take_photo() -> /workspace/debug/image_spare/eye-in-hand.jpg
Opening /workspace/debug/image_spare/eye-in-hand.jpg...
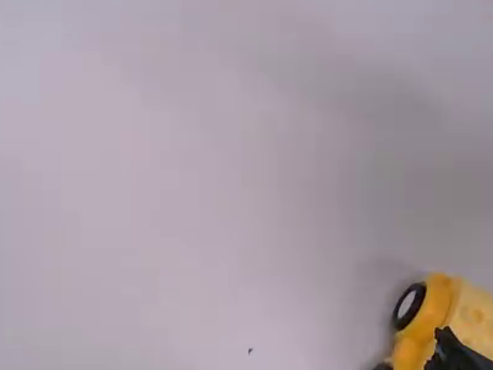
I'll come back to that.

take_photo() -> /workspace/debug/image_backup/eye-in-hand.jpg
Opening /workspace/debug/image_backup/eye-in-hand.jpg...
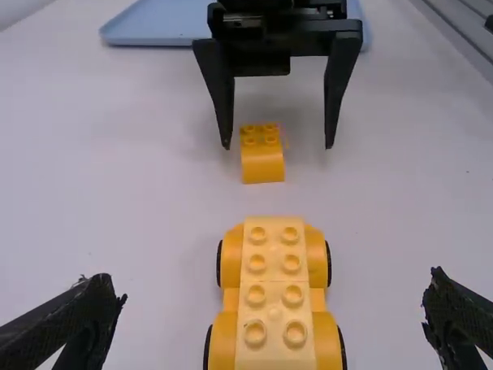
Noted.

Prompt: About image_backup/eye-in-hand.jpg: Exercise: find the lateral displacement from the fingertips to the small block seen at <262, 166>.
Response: Left by 0.4 cm.

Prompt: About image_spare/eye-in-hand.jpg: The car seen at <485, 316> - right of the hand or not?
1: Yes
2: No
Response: 1

